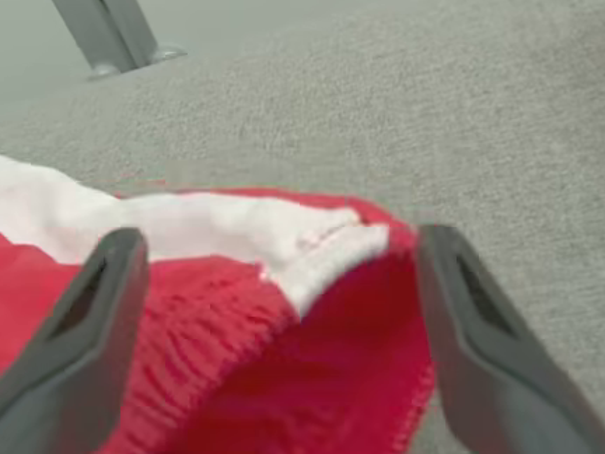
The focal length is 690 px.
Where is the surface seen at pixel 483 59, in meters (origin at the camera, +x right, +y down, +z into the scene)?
(0.069, -0.064, 0.265)

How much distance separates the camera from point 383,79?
0.905 feet

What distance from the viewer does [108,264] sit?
9.9 cm

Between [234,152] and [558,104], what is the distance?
115 mm

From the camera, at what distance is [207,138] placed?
27.8 centimetres

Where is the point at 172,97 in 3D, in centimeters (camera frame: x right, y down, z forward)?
(-6.0, -6.0, 31.8)

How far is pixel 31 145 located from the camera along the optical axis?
31.9 centimetres

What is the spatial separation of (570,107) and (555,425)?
174 millimetres

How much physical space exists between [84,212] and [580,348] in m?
0.154

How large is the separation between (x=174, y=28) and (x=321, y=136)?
444 millimetres

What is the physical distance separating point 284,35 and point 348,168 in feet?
0.441

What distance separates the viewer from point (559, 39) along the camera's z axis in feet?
0.858

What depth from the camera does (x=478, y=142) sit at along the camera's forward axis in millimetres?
229

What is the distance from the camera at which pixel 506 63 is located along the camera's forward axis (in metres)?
0.259

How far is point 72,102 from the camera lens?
353 millimetres

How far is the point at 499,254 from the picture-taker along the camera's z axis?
193mm

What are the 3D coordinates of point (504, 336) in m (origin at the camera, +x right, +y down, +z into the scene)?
(0.025, 0.014, 0.088)
